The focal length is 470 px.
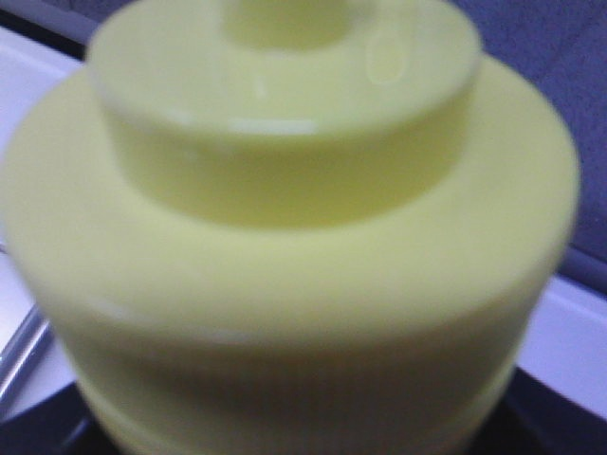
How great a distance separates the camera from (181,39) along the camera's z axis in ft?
0.381

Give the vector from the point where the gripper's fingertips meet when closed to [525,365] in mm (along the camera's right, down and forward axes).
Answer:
(172, 83, 248)

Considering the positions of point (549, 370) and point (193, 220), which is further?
point (549, 370)

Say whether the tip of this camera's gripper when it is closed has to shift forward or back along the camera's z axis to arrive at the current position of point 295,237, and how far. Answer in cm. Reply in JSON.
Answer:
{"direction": "back", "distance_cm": 2.6}

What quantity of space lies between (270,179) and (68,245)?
0.140 feet

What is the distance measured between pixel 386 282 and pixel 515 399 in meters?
0.038

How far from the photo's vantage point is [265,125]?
103 millimetres

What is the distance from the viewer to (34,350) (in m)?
0.279

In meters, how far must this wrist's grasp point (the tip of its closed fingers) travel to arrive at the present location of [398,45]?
0.083

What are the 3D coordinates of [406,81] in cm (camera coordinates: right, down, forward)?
(2.9, -3.7, 12.7)

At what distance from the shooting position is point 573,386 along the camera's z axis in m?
0.368

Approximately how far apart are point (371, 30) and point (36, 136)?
0.129m

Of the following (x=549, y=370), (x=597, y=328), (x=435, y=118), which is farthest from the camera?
(x=597, y=328)

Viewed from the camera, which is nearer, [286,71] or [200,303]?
[200,303]

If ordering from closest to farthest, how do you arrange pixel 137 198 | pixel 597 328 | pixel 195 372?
pixel 195 372 < pixel 137 198 < pixel 597 328

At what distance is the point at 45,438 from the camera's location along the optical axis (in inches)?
2.68

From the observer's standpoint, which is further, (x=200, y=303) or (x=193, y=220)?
(x=193, y=220)

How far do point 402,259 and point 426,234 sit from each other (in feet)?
0.038

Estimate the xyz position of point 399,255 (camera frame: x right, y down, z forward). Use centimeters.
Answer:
(1.9, 0.7, 8.9)

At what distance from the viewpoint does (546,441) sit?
0.271 ft

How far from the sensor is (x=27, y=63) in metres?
0.370

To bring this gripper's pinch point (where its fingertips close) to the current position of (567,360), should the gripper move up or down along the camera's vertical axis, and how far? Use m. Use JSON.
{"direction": "down", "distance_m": 0.083}

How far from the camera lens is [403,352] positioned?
7.7 centimetres

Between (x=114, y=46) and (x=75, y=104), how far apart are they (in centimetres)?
5.7

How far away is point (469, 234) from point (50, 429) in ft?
0.277

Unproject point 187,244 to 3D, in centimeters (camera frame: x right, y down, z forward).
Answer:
(-2.2, 0.5, 9.0)

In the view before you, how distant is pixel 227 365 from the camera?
8.6cm
